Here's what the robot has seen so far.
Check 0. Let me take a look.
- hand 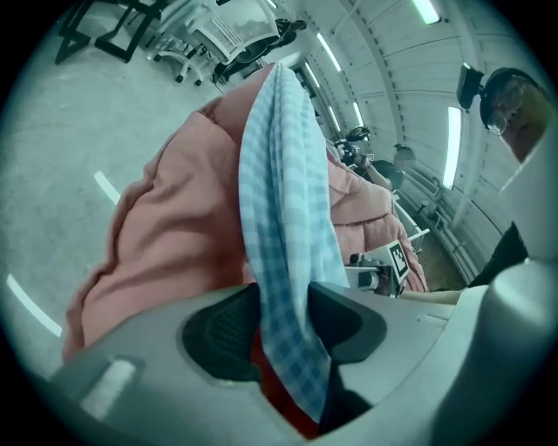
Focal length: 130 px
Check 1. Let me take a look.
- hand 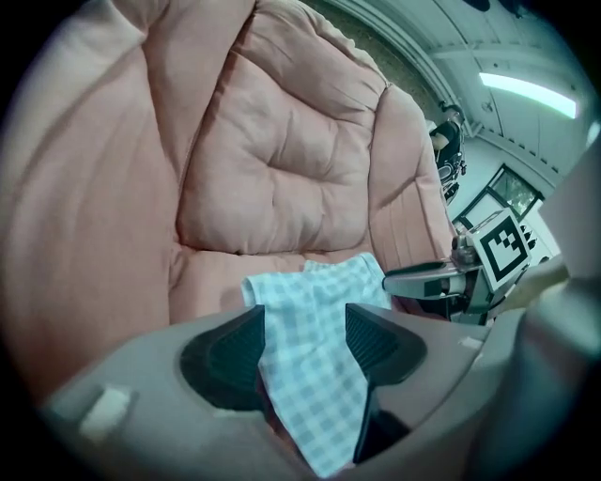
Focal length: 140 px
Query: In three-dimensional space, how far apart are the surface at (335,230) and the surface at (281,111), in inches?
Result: 10.5 inches
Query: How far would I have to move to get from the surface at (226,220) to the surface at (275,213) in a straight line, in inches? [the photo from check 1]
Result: 3.3 inches
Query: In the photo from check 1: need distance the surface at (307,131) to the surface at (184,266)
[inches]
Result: 12.3 inches
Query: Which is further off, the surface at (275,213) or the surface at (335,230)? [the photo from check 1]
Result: The surface at (335,230)
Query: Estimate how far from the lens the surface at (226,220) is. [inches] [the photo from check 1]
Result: 7.5 inches
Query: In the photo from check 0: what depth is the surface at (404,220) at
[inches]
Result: 77.8 inches
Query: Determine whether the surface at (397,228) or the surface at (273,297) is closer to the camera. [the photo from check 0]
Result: The surface at (273,297)
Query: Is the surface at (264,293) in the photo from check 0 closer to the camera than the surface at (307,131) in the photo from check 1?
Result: Yes
